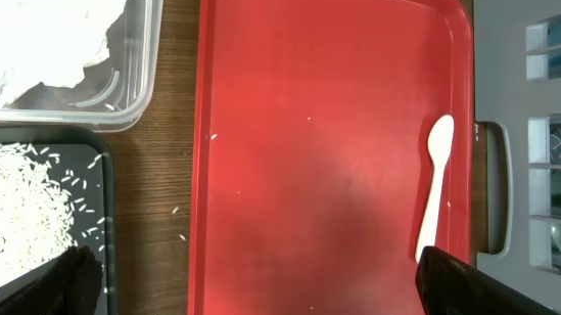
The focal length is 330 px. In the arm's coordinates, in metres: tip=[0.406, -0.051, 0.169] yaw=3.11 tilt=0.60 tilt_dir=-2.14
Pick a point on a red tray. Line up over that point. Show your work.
Red tray: pixel (334, 69)
Spot straight below the gripper: (182, 198)
Error right in the picture ≈ 0.139 m
Error up in the picture ≈ 0.119 m
Picture right, in the arm's axes = (cos(yaw), sin(yaw)) = (cos(3.11), sin(3.11)) = (-1.000, 0.032)
Picture up, in the arm's axes = (-sin(yaw), cos(yaw)) = (-0.032, -1.000)
Move = error right × picture right + error up × picture up = 0.139 × (-1.000, 0.032) + 0.119 × (-0.032, -1.000) = (-0.143, -0.115) m
Goal = tip + move = (0.406, -0.051) + (-0.143, -0.115) = (0.263, -0.166) m
Length of the move = √((-0.143)² + (-0.115)²) = 0.184 m
Lined up before moving (within 0.02 m)? 0.184 ≥ 0.02, so no
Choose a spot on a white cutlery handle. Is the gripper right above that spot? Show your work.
White cutlery handle: pixel (429, 221)
Spot straight below the gripper: (182, 198)
Error right in the picture ≈ 0.250 m
Error up in the picture ≈ -0.029 m
Picture right, in the arm's axes = (cos(yaw), sin(yaw)) = (cos(3.11), sin(3.11)) = (-1.000, 0.032)
Picture up, in the arm's axes = (-sin(yaw), cos(yaw)) = (-0.032, -1.000)
Move = error right × picture right + error up × picture up = 0.250 × (-1.000, 0.032) + (-0.029) × (-0.032, -1.000) = (-0.249, 0.037) m
Goal = tip + move = (0.406, -0.051) + (-0.249, 0.037) = (0.157, -0.014) m
Length of the move = √((-0.249)² + 0.037²) = 0.252 m
Lined up (within 0.02 m)? 0.252 ≥ 0.02, so no
